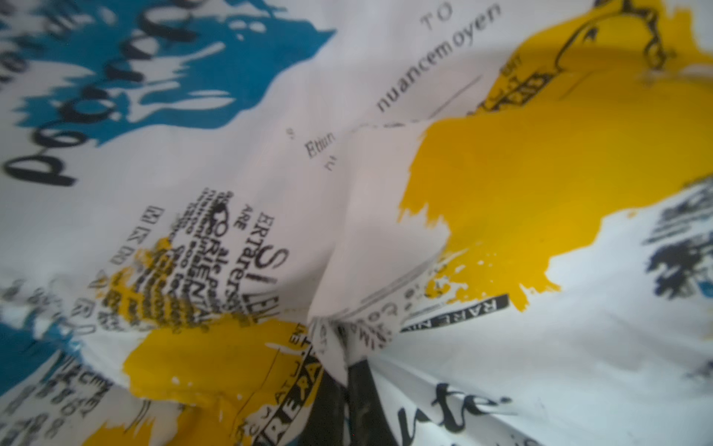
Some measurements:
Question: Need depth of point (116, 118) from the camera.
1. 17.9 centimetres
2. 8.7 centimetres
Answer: 2.

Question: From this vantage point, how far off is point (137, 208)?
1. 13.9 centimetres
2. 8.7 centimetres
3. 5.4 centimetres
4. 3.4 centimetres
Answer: 2.

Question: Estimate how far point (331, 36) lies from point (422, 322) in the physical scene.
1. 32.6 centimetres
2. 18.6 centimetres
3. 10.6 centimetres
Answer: 3.

